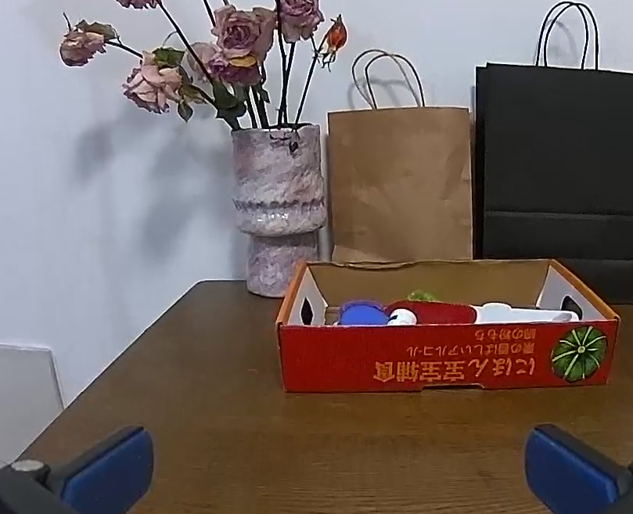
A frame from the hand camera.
distant one of the red cardboard box at column 444, row 364, the wooden table at column 266, row 459	The red cardboard box.
the brown paper bag at column 397, row 186–the red cardboard box at column 444, row 364 distance	34.7 centimetres.
the black paper bag at column 566, row 179 depth	72.7 centimetres.
more distant: pixel column 138, row 208 or the brown paper bag at column 397, row 186	Pixel column 138, row 208.
the wooden table at column 266, row 459 distance from the black paper bag at column 566, row 179	54.0 centimetres.
3D dist pixel column 19, row 337 to pixel column 379, row 483	92.1 centimetres.
nearest pick (pixel column 379, row 483, pixel column 19, row 337)	Pixel column 379, row 483.
range to pixel column 464, row 150	79.0 centimetres.
